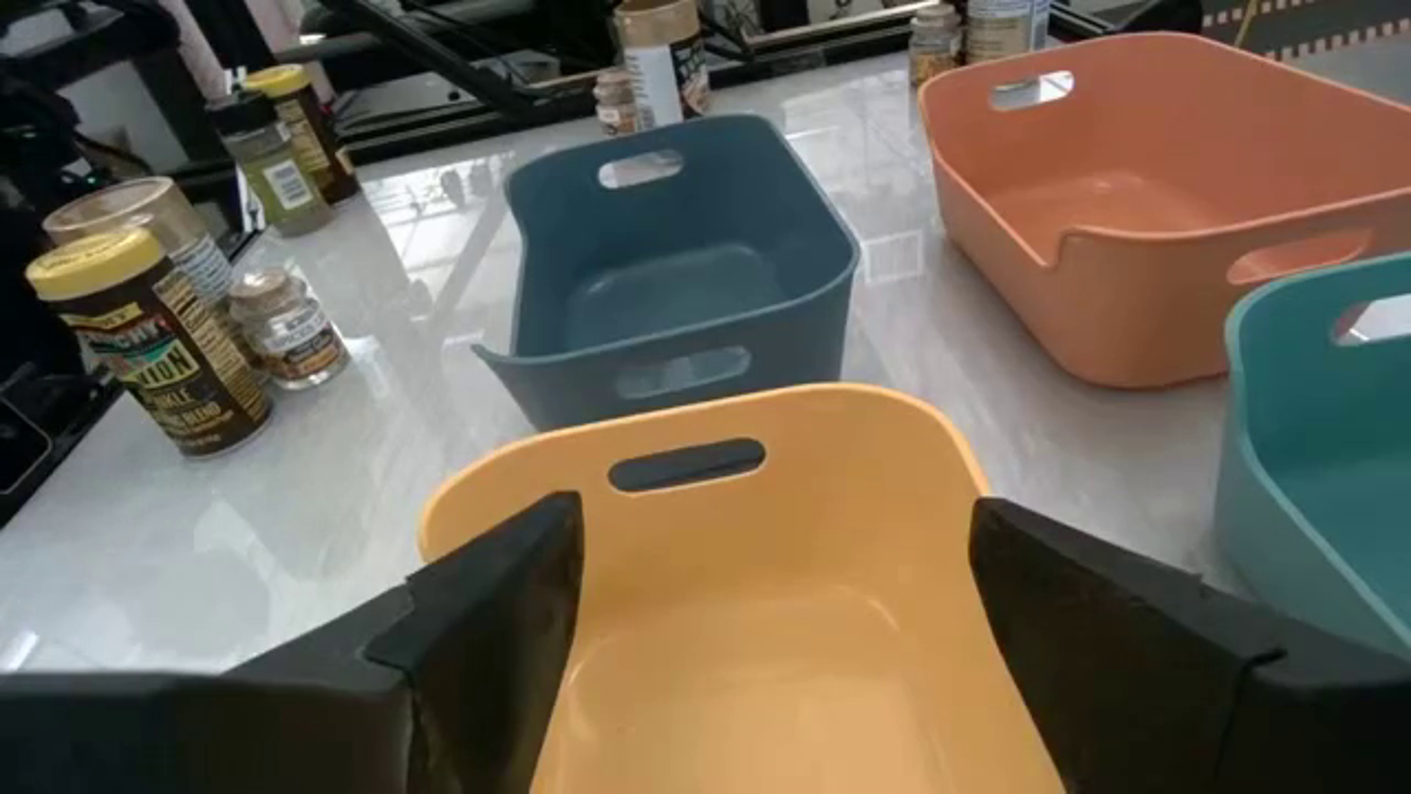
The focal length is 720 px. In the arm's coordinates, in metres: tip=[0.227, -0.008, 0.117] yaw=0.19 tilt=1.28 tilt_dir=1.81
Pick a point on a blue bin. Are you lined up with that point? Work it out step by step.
Blue bin: pixel (693, 263)
Going straight down, the gripper lands: below the picture
Error right in the picture ≈ -0.041 m
Error up in the picture ≈ 0.313 m
Picture right, in the arm's axes = (cos(yaw), sin(yaw)) = (cos(0.19), sin(0.19)) = (0.982, 0.189)
Picture up, in the arm's axes = (-sin(yaw), cos(yaw)) = (-0.189, 0.982)
Move = error right × picture right + error up × picture up = -0.041 × (0.982, 0.189) + 0.313 × (-0.189, 0.982) = (-0.099, 0.300) m
Target = tip + move = (0.227, -0.008) + (-0.099, 0.300) = (0.128, 0.292) m
Distance to move = √((-0.099)² + 0.300²) = 0.316 m
Lined up (within 0.02 m)? 0.316 ≥ 0.02, so no
